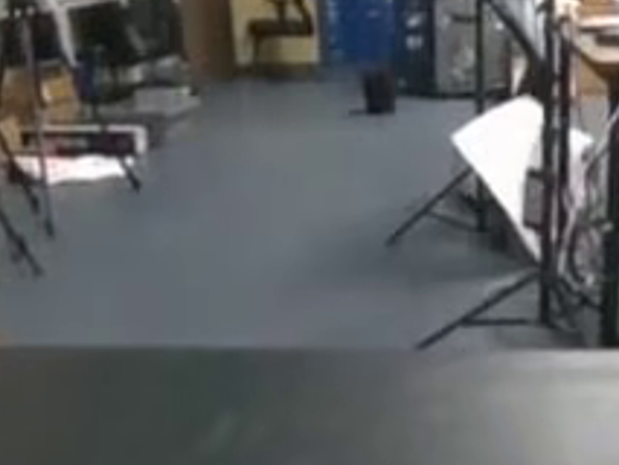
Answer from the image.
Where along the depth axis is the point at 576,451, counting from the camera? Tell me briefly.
Approximately 44 centimeters.

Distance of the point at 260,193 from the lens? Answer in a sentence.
I'd say 422 centimeters.

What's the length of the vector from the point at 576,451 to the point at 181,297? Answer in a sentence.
They're about 267 centimeters apart.

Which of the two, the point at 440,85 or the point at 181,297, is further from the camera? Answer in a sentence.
I'd go with the point at 440,85.

